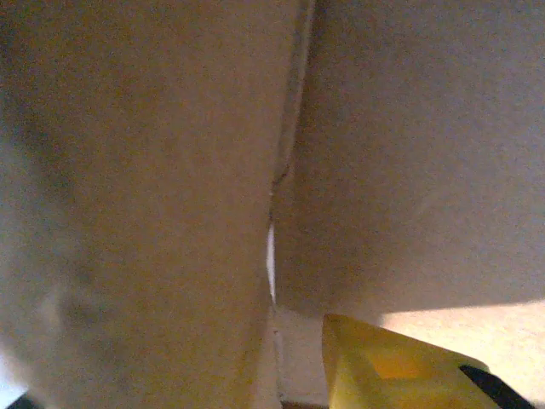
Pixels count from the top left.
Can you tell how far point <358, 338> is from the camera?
Approximately 7.5cm.

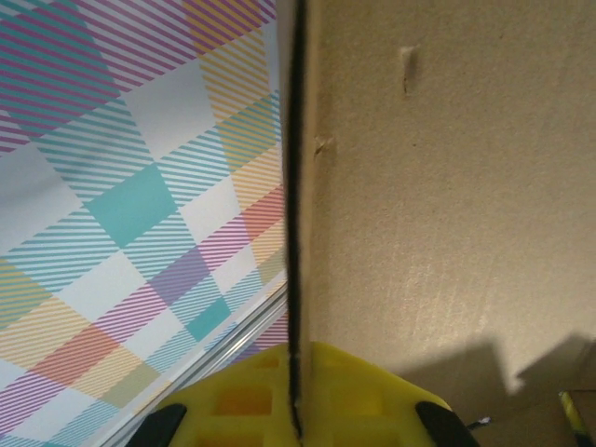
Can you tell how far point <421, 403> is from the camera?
Approximately 6.2cm.

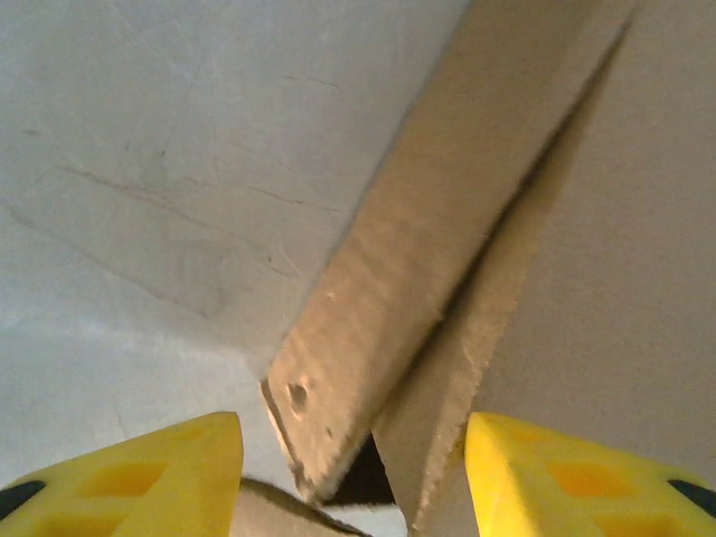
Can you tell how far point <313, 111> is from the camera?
Approximately 12.4cm.

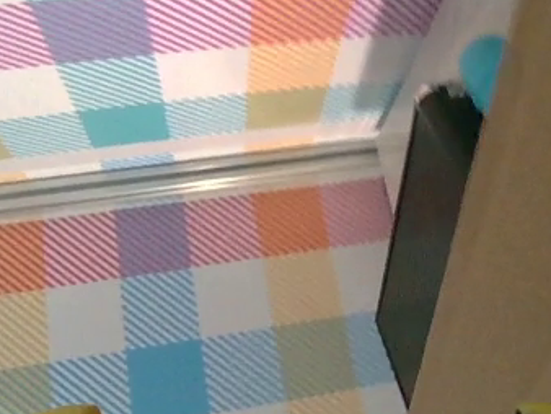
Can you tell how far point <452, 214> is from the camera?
Approximately 42.2cm.

